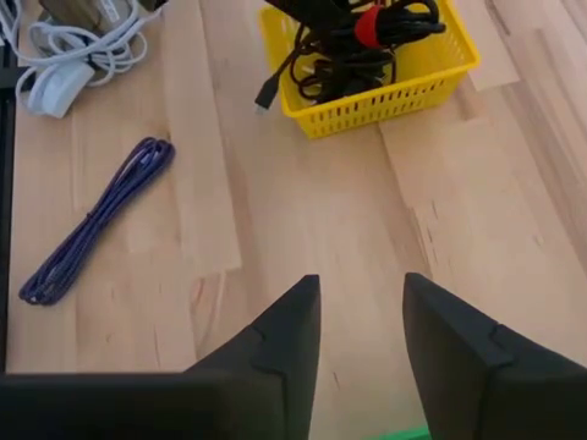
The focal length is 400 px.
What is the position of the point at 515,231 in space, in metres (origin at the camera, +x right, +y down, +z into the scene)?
(0.172, 0.009, 0.294)

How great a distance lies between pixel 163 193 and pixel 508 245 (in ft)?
0.939

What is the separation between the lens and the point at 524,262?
28.6 cm

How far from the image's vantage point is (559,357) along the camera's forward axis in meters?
0.060

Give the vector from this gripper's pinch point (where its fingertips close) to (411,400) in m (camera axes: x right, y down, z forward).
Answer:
(0.062, 0.106, 0.160)

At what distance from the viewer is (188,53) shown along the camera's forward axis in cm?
40.4

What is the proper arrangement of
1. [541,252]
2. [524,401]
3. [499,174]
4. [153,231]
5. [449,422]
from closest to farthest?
1. [524,401]
2. [449,422]
3. [541,252]
4. [499,174]
5. [153,231]

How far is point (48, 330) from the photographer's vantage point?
0.327m

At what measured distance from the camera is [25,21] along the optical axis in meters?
0.446

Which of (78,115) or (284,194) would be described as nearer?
(284,194)

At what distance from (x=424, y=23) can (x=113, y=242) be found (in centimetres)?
29.7

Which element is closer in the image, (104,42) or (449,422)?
(449,422)

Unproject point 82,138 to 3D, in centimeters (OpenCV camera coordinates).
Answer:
(-19.6, -7.6, 38.7)

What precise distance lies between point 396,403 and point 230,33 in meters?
0.368

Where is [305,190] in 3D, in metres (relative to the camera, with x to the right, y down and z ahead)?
(0.010, -0.025, 0.334)

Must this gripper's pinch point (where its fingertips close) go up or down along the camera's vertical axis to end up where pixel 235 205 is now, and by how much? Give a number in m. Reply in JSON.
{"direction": "up", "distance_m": 0.031}

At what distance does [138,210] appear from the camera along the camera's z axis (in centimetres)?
35.1

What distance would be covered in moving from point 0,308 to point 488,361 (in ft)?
1.271

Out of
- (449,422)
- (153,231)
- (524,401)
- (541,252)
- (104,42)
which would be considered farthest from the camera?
(104,42)

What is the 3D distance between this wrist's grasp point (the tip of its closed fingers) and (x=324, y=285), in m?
0.199

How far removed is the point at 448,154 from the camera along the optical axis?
1.065 ft

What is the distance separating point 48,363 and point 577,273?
0.407 metres

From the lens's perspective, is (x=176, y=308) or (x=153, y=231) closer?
(x=176, y=308)

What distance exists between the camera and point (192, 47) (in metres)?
0.405

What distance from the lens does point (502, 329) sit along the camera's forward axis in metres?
0.071

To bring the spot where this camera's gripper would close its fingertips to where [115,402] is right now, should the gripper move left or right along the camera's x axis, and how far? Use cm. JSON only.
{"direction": "left", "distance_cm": 3.5}

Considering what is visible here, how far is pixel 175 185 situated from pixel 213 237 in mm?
62
